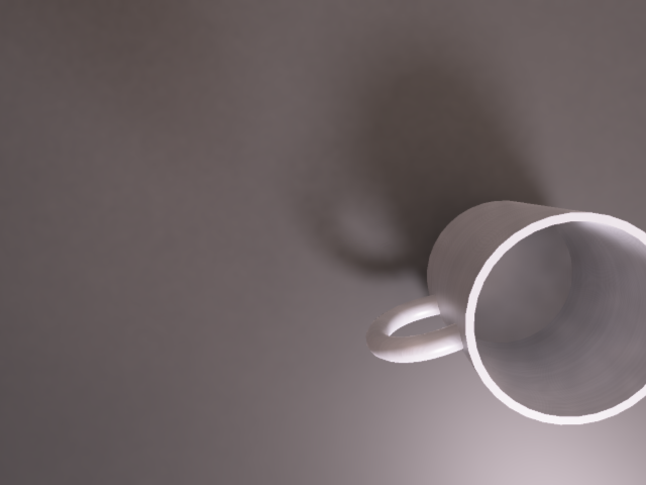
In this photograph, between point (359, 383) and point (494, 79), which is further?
point (359, 383)

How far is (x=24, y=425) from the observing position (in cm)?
27.9

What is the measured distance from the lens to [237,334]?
26.6 centimetres

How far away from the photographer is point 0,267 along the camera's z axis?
26.7 cm

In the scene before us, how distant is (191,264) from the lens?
26.2 cm

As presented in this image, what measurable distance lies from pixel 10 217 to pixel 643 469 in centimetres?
36.9

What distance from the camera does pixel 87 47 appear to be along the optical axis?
250mm

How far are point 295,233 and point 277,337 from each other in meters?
0.057

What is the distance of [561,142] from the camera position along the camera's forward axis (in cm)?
24.4

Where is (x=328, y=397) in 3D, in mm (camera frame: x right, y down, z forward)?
(3, 85, 268)

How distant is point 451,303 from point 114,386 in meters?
0.191

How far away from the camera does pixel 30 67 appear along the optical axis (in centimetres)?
25.3

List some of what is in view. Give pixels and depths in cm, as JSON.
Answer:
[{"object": "mug", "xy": [546, 309], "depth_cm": 25.2}]

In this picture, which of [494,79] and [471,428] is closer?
[494,79]

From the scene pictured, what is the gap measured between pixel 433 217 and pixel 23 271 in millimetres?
218

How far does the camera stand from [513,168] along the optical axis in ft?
0.810

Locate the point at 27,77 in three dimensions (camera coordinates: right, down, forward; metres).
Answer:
(-0.148, -0.083, 0.253)
